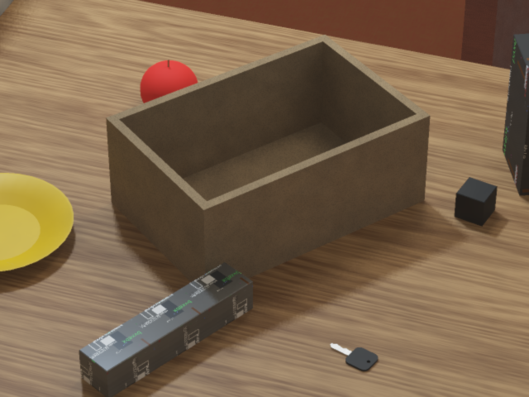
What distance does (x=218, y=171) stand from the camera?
218.1 centimetres

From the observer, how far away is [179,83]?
7.317ft

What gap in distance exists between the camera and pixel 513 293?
2014mm

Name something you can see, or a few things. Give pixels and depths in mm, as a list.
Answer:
- box (165,330): 1908 mm
- cube (475,201): 2088 mm

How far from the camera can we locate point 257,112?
2186mm

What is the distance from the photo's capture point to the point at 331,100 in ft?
7.283

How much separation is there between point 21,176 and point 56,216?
0.079 metres

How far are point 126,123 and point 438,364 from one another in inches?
17.53

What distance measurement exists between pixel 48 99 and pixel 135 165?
302 millimetres

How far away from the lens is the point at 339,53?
2167 millimetres

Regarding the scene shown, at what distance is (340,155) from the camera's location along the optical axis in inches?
79.35

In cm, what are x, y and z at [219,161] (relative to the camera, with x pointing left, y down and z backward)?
(5.3, -4.3, -219.1)

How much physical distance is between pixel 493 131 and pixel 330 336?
0.423 meters

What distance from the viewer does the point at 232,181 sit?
7.105 ft

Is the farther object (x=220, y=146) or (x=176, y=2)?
(x=176, y=2)

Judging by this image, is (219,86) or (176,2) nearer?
(219,86)

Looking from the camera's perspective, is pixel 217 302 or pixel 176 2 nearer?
pixel 217 302

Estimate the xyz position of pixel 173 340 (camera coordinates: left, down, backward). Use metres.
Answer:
(0.094, 0.146, -1.916)
